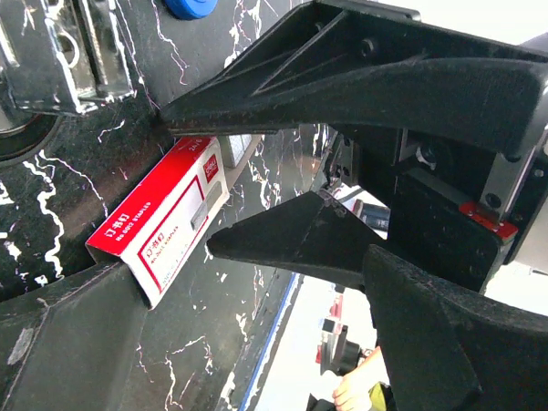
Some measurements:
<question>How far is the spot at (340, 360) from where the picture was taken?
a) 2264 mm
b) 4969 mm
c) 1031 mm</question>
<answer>c</answer>
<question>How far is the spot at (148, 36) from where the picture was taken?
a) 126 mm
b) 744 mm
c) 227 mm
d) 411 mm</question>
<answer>a</answer>
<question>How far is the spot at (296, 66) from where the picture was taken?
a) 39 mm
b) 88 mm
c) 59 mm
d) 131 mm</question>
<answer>d</answer>
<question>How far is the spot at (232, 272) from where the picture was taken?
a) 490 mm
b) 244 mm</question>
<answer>b</answer>
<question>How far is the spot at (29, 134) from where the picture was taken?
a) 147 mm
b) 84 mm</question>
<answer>b</answer>
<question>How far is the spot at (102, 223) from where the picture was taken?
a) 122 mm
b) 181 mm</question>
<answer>a</answer>
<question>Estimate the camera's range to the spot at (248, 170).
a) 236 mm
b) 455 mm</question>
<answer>a</answer>
